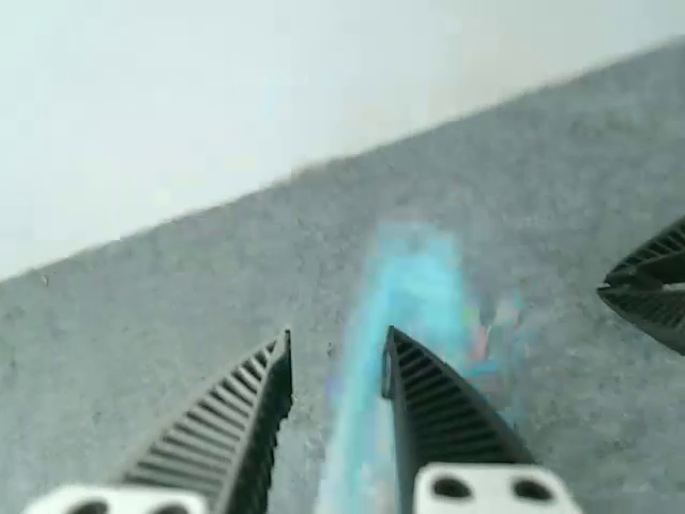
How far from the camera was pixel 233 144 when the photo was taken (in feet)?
1.643

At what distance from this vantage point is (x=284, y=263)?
40.6 cm

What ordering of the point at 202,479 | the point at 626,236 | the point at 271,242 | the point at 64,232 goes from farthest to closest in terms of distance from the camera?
1. the point at 64,232
2. the point at 271,242
3. the point at 626,236
4. the point at 202,479

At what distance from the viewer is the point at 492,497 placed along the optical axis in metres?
0.068

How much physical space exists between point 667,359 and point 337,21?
0.379 meters

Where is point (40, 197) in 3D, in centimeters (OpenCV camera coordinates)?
(-29.7, -6.2, 48.0)

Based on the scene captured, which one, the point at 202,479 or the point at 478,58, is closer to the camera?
the point at 202,479

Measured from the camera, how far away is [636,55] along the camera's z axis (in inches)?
17.13

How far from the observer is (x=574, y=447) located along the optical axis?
284 mm

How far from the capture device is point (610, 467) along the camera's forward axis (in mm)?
274

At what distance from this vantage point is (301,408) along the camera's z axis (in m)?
0.335

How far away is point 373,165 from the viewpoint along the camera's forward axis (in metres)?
0.440

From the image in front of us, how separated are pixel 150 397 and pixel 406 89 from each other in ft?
1.199

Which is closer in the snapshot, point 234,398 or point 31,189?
point 234,398

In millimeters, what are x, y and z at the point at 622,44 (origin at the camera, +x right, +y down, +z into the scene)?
(260, -199, 446)

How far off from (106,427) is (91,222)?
0.226 meters

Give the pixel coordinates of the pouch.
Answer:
(412, 290)

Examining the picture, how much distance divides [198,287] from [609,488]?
325 millimetres
